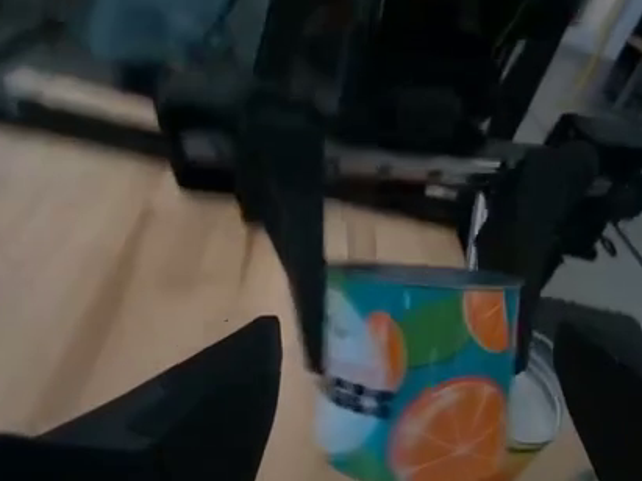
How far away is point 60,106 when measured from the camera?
835mm

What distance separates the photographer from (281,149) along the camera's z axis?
17.3cm

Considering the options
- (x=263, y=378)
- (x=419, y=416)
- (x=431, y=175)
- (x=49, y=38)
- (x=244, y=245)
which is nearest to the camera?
(x=263, y=378)

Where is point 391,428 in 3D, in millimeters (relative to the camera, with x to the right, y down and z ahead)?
(20, 52, 137)

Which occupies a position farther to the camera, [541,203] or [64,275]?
[64,275]

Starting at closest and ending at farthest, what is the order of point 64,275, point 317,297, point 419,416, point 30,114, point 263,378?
1. point 263,378
2. point 419,416
3. point 317,297
4. point 64,275
5. point 30,114

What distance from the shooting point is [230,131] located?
187 millimetres

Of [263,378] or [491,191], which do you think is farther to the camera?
[491,191]

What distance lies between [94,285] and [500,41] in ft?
1.715

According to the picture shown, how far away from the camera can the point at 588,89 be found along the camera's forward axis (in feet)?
15.513

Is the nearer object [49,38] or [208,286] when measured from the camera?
[208,286]

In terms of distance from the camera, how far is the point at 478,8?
0.159 m

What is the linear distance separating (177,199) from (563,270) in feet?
7.466

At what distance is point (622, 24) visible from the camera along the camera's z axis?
4680mm

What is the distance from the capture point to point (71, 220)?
653 mm

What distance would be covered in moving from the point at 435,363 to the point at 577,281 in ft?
8.642

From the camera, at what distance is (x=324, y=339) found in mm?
156

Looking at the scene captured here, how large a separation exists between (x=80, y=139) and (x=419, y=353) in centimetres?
78.7

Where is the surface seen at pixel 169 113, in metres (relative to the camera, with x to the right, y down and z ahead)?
(-0.050, -0.043, 0.178)

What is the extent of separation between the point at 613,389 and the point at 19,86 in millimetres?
968

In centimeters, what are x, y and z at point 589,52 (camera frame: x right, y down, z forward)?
(275.7, -193.9, 494.0)

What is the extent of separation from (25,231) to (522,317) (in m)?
0.610

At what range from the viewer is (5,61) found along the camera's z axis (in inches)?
111.96
